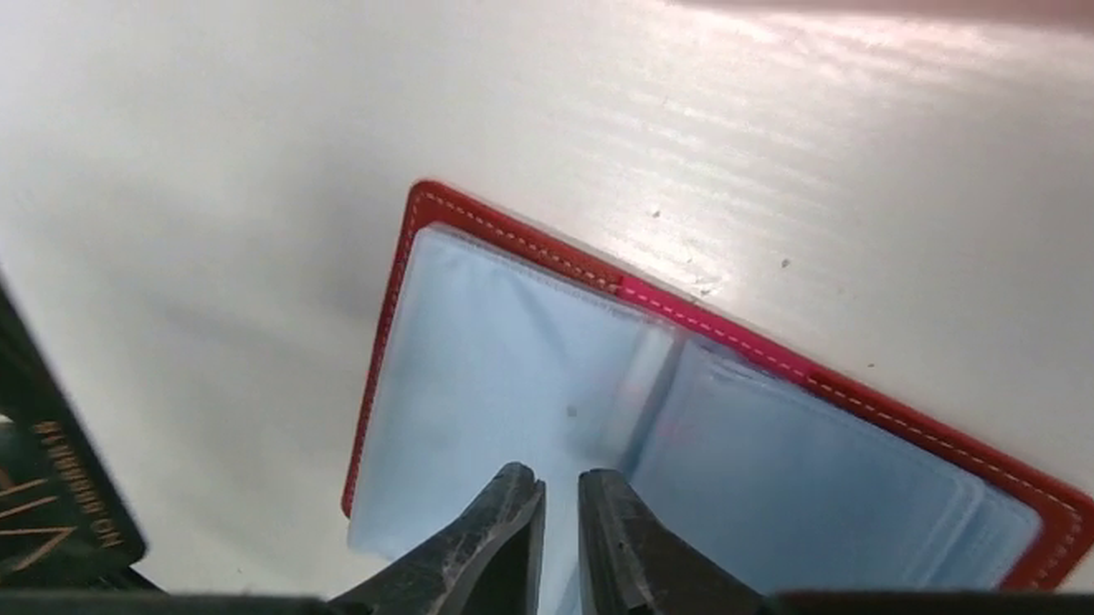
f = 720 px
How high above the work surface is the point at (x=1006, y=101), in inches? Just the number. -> 0.0
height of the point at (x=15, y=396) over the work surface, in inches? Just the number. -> 3.5
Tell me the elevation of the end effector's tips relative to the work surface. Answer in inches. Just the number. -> 1.0
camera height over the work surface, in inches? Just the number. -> 5.7
